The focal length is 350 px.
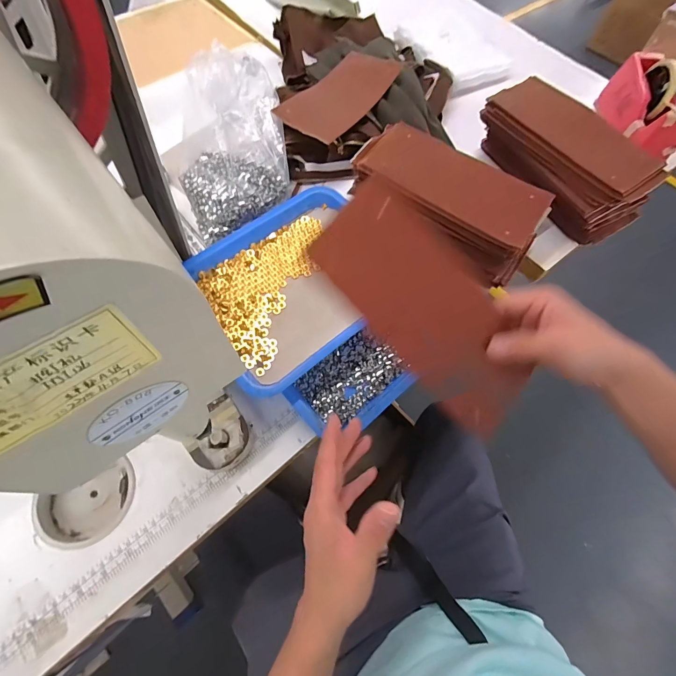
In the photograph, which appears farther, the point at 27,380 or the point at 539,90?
the point at 539,90

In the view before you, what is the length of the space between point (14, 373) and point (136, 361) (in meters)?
0.043

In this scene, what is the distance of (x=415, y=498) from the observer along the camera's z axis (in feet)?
2.070

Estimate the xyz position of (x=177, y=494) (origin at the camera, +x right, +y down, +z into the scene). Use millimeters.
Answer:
(-186, 181, 409)

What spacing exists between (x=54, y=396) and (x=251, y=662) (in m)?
0.536

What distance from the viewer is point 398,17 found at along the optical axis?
745mm

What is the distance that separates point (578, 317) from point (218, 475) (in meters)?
0.420

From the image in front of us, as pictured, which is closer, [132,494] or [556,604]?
[132,494]

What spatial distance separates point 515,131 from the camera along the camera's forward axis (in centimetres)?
54.6

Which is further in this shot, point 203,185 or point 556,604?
point 556,604

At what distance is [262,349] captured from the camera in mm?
451

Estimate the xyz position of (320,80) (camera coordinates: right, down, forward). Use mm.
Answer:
(-30, -443, 608)

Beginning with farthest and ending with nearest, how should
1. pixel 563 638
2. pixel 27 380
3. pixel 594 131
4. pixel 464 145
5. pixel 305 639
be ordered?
1. pixel 563 638
2. pixel 464 145
3. pixel 594 131
4. pixel 305 639
5. pixel 27 380

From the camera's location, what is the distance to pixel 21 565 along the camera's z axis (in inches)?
14.41

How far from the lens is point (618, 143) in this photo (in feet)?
1.709

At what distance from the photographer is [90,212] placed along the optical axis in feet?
0.507

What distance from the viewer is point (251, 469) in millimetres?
426

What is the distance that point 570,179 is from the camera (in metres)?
0.517

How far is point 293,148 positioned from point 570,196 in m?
0.435

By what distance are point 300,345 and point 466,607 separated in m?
0.402

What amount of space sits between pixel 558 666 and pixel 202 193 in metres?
0.739

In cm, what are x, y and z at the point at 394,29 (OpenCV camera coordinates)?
(11.9, -64.6, 73.9)

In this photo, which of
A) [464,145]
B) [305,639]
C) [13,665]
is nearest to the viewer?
[305,639]
